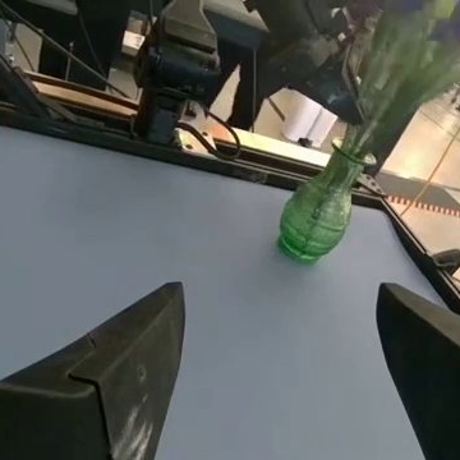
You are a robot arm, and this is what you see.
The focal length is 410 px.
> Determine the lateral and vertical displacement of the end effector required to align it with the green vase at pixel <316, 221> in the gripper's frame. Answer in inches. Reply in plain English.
To line the gripper up with the green vase at pixel <316, 221> in its own frame, it should move 2.5 inches to the right and 3.5 inches down.
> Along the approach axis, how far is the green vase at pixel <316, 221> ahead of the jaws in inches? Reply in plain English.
12.5 inches more.
